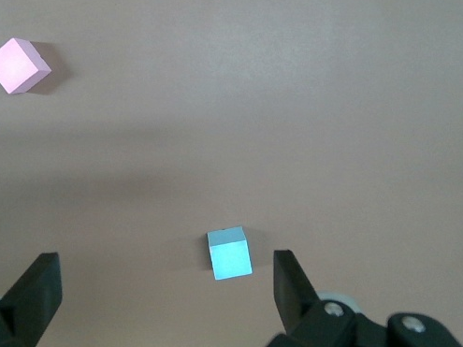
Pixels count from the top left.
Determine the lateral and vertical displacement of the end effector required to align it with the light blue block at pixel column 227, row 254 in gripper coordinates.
7.2 centimetres to the right, 19.7 centimetres down.
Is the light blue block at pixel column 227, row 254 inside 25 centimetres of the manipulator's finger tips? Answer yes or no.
No.
